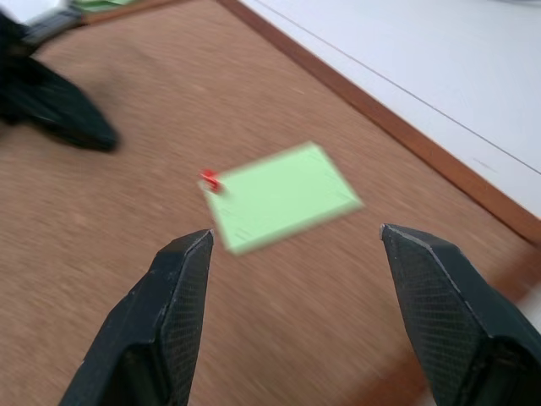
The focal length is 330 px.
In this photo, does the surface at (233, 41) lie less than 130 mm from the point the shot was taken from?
no
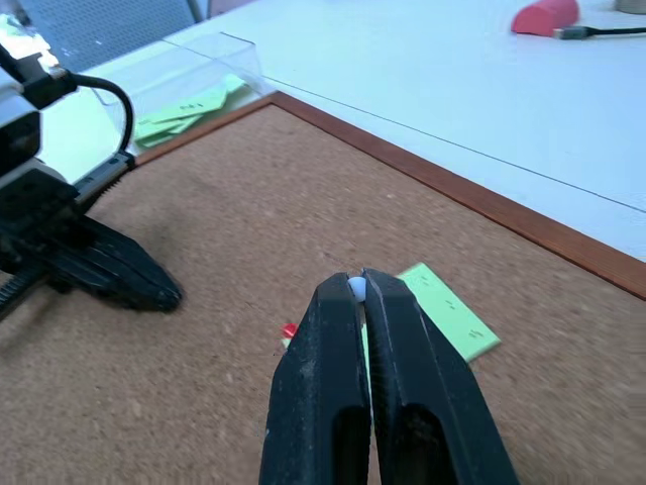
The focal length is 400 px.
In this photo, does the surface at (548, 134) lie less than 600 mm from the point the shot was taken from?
yes
